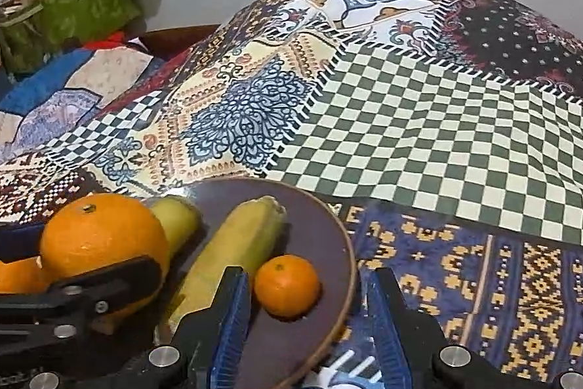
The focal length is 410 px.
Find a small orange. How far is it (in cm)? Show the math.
Location: (285, 281)
Opposite edges: (261, 303), (314, 268)
Apparent size = sqrt((314 - 261)^2 + (303 - 268)^2) = 64 px
Real size: about 3.3 cm
Distance = focal length * real size / apparent size = 410 * 3.3 / 64 = 21.1 cm
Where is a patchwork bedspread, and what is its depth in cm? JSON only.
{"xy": [475, 148], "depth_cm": 28.2}
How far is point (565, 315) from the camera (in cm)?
16.3
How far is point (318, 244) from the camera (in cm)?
23.6
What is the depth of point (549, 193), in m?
0.240
